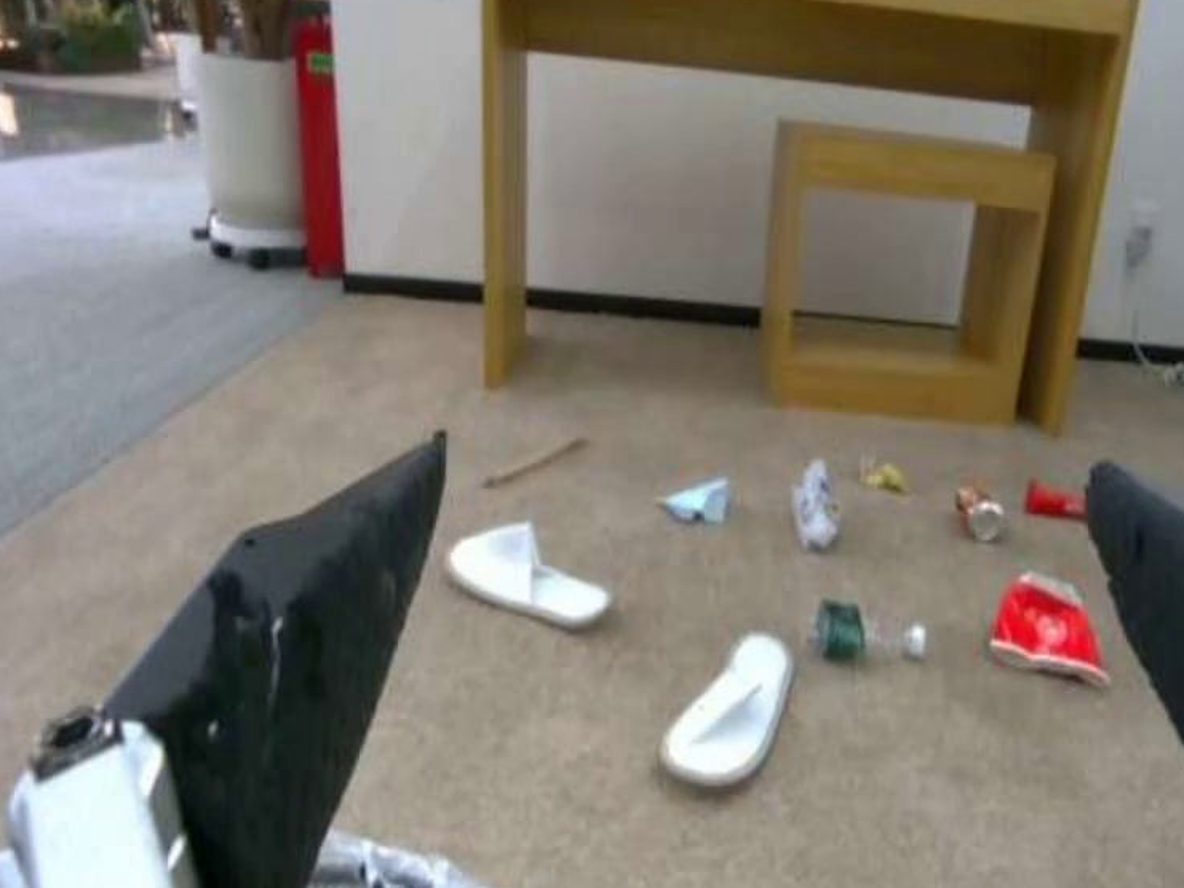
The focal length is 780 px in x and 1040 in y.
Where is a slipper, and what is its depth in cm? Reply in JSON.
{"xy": [718, 741], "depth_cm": 82.7}
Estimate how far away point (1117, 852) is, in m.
0.784
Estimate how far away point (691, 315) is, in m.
2.252
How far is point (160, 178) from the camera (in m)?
3.416
